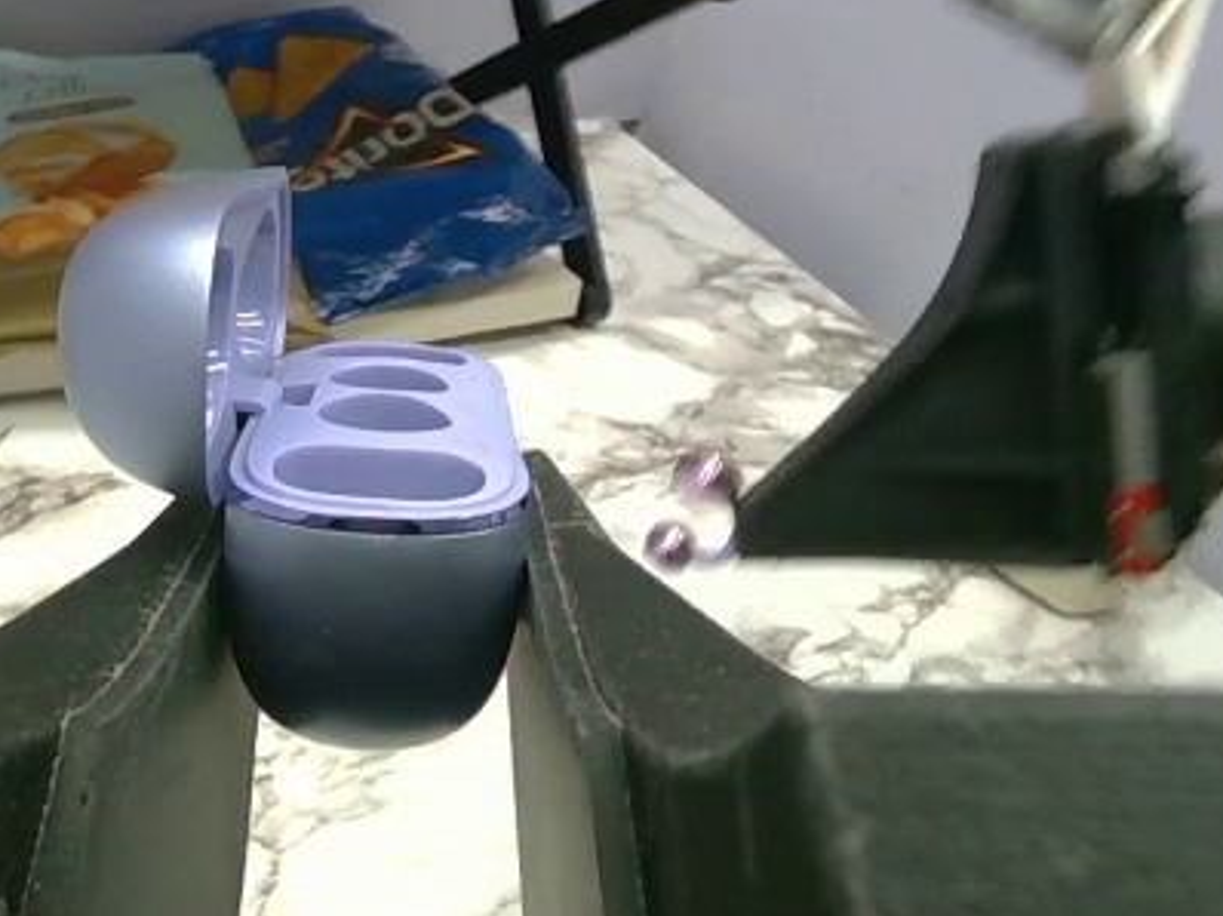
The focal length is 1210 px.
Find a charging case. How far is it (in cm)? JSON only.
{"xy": [361, 465], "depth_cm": 11.1}
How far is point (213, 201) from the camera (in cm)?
11.1
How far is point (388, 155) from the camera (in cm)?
65.7
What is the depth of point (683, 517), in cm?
59.4
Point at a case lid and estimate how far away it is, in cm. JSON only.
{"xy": [176, 284], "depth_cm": 10.4}
